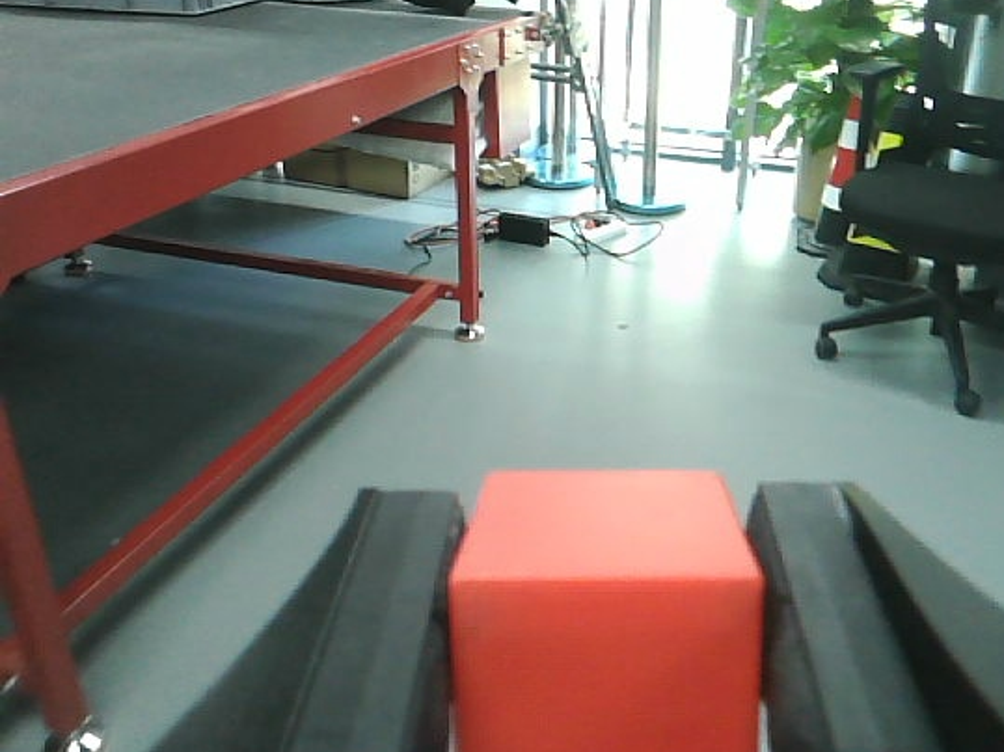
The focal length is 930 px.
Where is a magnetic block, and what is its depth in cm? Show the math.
Pixel: (606, 587)
Endpoints: (451, 622), (760, 622)
Span in the image = 760 − 451 = 309 px
Physical span ≈ 3.0 cm
Depth = focal length × physical span / span in the image = 930 × 3.0 / 309 = 9.0 cm
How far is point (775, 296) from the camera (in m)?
2.70
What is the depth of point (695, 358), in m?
2.34
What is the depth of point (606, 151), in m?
3.22
